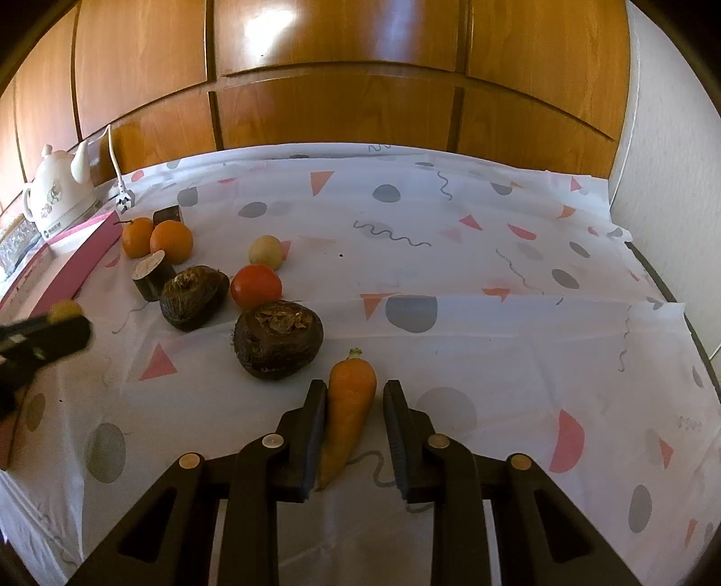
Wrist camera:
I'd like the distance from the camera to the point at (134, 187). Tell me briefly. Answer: The point at (134, 187) lies at roughly 34.8 centimetres from the camera.
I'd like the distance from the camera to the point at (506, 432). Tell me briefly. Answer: The point at (506, 432) lies at roughly 11.0 centimetres from the camera.
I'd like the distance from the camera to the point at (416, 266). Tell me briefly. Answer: The point at (416, 266) lies at roughly 19.7 centimetres from the camera.
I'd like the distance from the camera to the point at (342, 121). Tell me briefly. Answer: The point at (342, 121) lies at roughly 35.1 centimetres from the camera.
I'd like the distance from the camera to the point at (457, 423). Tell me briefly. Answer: The point at (457, 423) lies at roughly 11.5 centimetres from the camera.
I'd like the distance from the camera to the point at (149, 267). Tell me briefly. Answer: The point at (149, 267) lies at roughly 15.7 centimetres from the camera.
